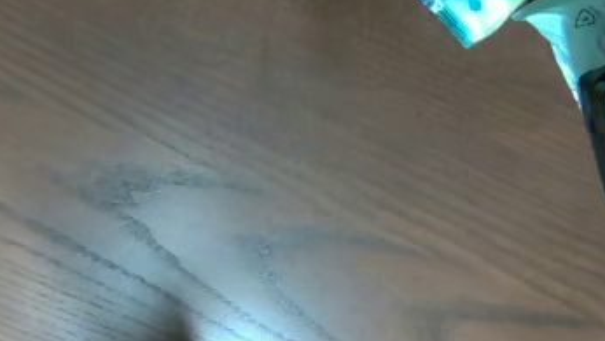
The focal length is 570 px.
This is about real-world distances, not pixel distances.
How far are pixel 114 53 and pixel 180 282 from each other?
13.7 cm

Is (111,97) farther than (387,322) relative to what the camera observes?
No

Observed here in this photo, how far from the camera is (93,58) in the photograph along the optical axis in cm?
31.4

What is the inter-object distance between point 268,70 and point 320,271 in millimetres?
120

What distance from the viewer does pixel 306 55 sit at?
1.055ft

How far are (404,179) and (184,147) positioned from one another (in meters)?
0.127

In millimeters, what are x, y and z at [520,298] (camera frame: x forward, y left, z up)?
(345, -129, -77)

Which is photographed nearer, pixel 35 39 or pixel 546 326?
pixel 35 39

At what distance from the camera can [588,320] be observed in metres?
0.349

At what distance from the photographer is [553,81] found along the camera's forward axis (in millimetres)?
332

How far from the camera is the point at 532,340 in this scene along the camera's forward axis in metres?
0.349

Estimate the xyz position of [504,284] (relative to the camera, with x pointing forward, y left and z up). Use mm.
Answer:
(344, -119, -68)

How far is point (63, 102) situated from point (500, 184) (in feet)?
0.831

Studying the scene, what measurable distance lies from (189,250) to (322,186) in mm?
86

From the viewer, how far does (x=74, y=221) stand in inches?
12.68

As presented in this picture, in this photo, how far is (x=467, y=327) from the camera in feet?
1.134

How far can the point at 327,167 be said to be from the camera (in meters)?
0.329

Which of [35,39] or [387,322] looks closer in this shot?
[35,39]

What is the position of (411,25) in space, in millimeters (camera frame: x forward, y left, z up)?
(324, -58, 78)

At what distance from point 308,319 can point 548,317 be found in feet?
0.471

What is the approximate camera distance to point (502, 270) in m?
0.343
